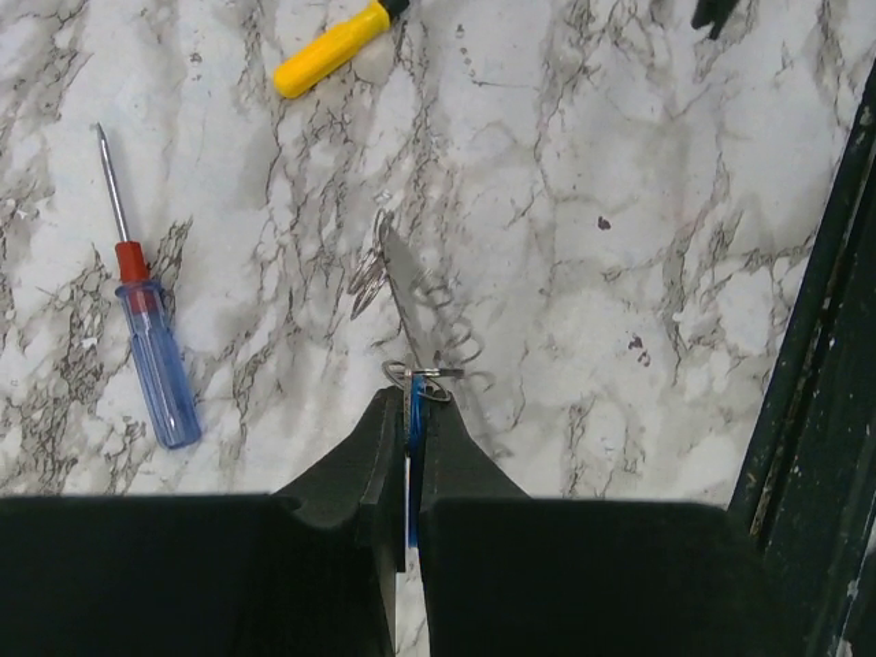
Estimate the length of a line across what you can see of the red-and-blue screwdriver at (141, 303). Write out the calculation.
True size: about 17.2 cm
Edge pixels: (103, 169), (182, 445)
Size in the image = sqrt((182 - 103)^2 + (445 - 169)^2) = 287 px
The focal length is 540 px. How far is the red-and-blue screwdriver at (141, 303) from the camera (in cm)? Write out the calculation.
Depth = focal length * true size / size in the image = 540 * 17.2 / 287 = 32.4 cm
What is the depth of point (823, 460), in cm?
34.6
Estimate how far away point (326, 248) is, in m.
0.33
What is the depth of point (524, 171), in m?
0.34
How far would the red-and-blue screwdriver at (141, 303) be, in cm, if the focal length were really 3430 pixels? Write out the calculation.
Depth = focal length * true size / size in the image = 3430 * 17.2 / 287 = 205.6 cm
